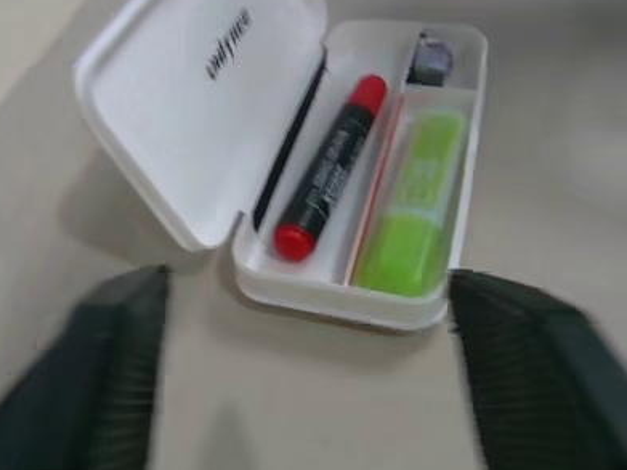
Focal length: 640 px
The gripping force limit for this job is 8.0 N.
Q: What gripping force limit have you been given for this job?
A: 8.0 N
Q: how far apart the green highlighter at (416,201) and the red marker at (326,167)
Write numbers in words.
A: four centimetres
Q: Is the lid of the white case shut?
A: No, the lid is open.
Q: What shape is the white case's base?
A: A rectangle with rounded corners.
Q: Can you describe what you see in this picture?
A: An open white pencil case holding a black and red marker, a bright green highlighter-like item and a few other small items sits on a plain pale surface, with dark gripper fingers at the lower edges.
